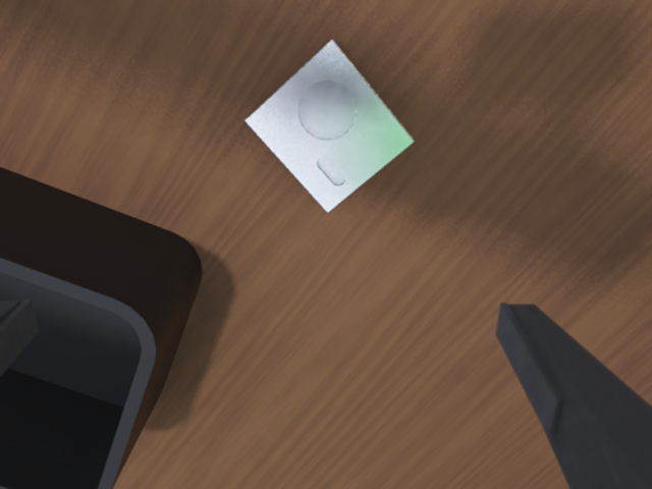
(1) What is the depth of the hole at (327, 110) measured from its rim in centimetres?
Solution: 0.4
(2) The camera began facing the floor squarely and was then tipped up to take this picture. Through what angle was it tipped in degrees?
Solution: 21
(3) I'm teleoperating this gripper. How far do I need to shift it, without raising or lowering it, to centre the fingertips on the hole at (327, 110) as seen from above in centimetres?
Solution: 1.2
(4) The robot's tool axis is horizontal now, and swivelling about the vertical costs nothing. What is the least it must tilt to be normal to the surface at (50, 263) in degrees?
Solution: 0
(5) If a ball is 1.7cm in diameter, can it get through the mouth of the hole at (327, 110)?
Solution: yes
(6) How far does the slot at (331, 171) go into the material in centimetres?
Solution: 0.4
